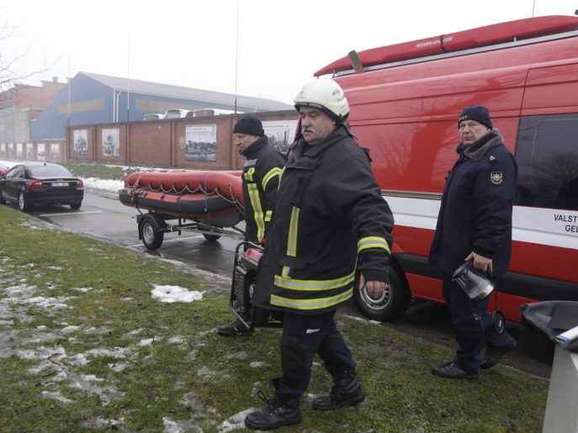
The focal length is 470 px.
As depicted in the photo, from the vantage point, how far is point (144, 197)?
336 inches

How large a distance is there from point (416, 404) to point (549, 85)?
254 centimetres

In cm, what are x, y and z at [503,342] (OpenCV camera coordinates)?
(158, 94, 361)

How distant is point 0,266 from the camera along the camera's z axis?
19.6 ft

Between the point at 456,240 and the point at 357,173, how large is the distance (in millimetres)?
1324

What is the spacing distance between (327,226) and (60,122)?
59.0m

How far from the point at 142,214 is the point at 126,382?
595 centimetres

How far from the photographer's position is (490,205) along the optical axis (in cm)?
321

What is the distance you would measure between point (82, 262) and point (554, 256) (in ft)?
18.4

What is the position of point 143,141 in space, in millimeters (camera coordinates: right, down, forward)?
(-9247, -4748, 29551)

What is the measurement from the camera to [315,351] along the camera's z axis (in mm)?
2717

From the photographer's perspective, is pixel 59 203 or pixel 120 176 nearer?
pixel 59 203

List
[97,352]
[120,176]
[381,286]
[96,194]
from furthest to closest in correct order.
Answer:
[120,176], [96,194], [97,352], [381,286]

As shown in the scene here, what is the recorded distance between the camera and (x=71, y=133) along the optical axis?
3719 centimetres

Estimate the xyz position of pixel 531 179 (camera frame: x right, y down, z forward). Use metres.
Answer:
(1.87, -0.28, 3.83)

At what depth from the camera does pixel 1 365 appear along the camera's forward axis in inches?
127

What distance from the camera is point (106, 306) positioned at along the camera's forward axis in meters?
4.67

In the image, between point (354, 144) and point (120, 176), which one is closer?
point (354, 144)

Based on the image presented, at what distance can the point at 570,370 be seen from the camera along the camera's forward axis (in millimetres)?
1420

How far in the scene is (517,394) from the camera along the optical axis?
11.0 feet

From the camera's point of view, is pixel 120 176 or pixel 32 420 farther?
pixel 120 176

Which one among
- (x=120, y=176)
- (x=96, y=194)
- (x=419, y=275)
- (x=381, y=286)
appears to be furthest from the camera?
(x=120, y=176)

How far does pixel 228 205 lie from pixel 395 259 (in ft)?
11.4
